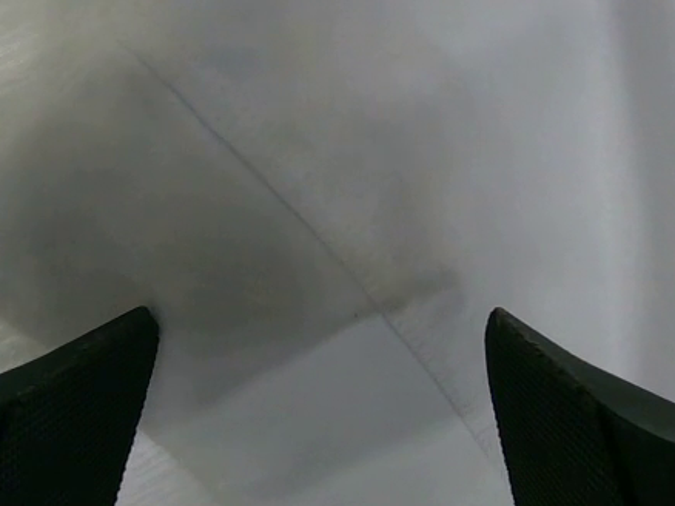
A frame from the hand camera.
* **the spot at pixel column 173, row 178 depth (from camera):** 6 inches.
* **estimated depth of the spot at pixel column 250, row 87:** 6 inches.
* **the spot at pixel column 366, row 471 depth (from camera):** 7 inches.
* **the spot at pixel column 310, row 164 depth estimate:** 6 inches.
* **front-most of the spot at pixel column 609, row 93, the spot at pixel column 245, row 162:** The spot at pixel column 245, row 162.
